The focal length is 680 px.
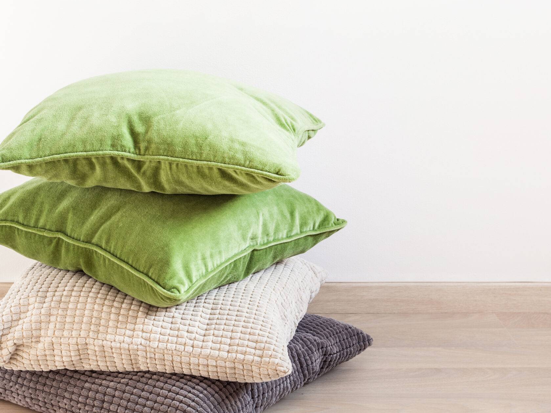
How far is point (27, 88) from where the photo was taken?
53.1 inches

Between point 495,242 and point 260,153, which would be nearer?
point 260,153

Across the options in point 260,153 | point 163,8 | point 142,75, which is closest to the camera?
point 260,153

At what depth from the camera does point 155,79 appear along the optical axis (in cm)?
104

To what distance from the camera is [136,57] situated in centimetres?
134

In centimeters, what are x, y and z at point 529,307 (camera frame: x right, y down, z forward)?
(56, 22, 147)

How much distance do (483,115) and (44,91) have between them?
2.90 ft

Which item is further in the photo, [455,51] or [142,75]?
[455,51]

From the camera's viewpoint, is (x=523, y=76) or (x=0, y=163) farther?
(x=523, y=76)

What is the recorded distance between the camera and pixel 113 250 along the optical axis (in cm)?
98

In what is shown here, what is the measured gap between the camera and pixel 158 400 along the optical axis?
952 millimetres

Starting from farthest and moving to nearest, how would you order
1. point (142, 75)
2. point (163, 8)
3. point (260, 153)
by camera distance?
point (163, 8)
point (142, 75)
point (260, 153)

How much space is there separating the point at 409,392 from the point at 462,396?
0.28 ft

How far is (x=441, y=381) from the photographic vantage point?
1155mm

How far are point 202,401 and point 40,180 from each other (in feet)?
1.49

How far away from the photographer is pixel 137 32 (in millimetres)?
1328

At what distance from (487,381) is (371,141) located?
521mm

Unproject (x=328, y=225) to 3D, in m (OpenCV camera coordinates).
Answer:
(0.09, 0.03, 1.18)

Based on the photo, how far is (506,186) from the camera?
1.42 metres

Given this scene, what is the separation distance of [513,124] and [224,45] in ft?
2.01

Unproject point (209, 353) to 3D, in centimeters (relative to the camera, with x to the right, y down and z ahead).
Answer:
(-9, 20, 94)

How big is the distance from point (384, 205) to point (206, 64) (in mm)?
465

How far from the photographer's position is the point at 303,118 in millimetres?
1156
